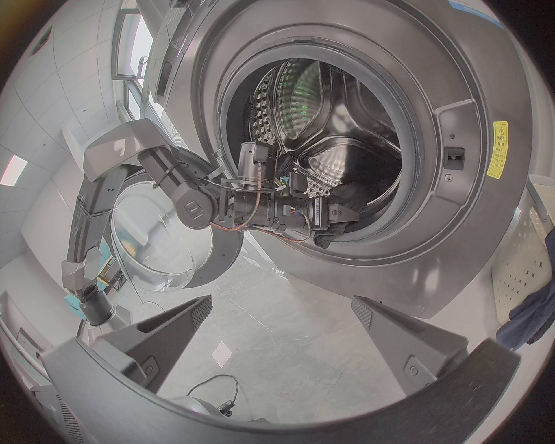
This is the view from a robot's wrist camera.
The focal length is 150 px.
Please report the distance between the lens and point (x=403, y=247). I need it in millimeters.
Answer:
189 millimeters
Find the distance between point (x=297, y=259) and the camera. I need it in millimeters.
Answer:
446 millimeters
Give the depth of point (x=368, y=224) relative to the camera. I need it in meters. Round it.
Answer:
0.21 meters
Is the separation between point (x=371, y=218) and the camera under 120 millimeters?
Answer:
no
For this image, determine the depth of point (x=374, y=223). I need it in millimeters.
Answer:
198 millimeters
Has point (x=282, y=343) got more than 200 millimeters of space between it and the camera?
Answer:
yes
